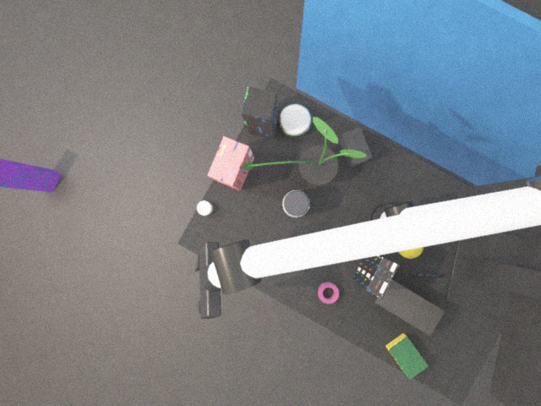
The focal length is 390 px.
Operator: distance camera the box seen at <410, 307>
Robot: 976 mm
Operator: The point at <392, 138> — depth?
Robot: 1674 mm
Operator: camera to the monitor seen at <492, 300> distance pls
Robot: 1026 mm
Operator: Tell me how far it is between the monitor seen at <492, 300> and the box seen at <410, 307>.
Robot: 240 mm
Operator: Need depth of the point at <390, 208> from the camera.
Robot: 889 mm
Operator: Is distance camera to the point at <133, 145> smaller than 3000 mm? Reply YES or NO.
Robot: YES
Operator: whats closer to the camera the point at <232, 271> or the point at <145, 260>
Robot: the point at <232, 271>
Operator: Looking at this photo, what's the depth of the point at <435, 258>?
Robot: 1044 mm
